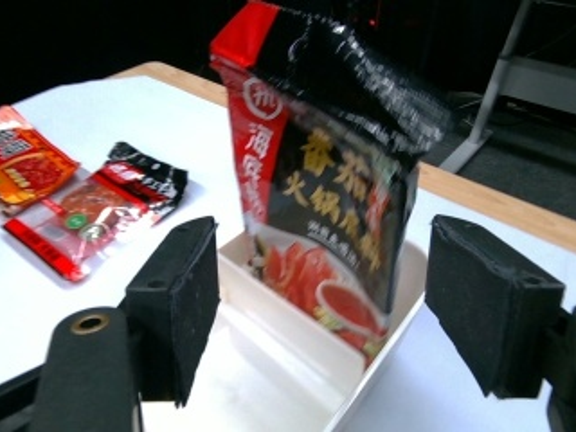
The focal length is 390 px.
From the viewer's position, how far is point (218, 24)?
152.4 centimetres

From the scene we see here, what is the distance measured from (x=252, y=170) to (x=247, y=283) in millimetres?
78

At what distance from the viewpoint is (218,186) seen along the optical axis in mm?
425

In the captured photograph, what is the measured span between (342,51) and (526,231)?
1.122ft

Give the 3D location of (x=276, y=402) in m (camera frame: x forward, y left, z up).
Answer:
(0.256, 0.008, -0.122)

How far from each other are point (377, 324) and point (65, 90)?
602 millimetres

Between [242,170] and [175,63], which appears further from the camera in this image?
[175,63]

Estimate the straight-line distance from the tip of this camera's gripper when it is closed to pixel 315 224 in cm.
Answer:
10.6

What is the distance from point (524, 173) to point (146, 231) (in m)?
1.637

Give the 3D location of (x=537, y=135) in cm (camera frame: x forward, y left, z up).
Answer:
(178.0, -114.3, 36.8)

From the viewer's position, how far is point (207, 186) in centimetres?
42.5

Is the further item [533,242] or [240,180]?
[533,242]

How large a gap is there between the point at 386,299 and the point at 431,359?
13.4 centimetres

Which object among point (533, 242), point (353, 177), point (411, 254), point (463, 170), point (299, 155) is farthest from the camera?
point (463, 170)

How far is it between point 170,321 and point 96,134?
504 mm

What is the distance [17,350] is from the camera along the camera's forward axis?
0.931ft

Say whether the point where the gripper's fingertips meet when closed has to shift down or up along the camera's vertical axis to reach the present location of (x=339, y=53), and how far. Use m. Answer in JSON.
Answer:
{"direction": "up", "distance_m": 0.069}

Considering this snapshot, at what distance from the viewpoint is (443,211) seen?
399 millimetres

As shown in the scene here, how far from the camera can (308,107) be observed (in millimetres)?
162

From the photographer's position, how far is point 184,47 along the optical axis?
5.269 feet

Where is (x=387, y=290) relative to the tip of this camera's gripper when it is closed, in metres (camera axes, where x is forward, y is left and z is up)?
(0.060, -0.035, -0.026)

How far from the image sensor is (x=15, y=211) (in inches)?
15.27

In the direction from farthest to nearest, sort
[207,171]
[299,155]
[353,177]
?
[207,171] → [299,155] → [353,177]

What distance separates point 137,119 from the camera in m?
0.529

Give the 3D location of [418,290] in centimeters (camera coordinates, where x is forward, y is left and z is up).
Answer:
(23.5, -7.8, -4.5)

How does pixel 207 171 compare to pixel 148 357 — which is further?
pixel 207 171

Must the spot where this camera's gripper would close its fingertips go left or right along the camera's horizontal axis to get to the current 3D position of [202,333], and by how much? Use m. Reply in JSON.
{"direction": "left", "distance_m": 0.028}
